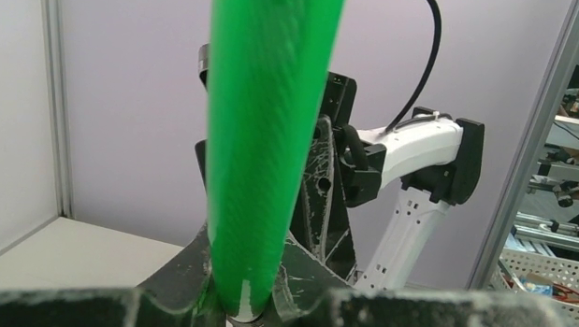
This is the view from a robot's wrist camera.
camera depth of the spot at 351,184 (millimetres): 376
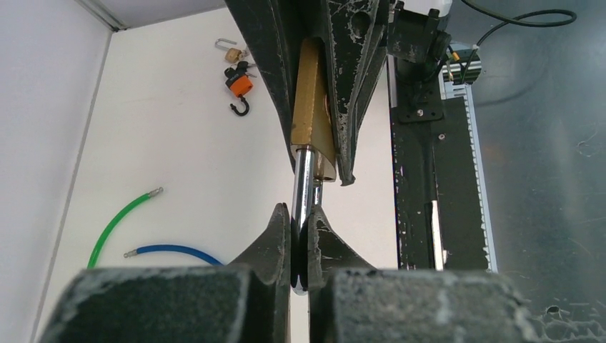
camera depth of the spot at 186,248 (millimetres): 568
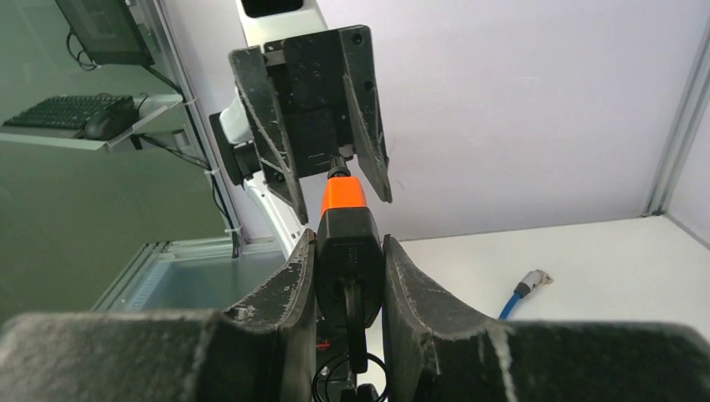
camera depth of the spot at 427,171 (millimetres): 836
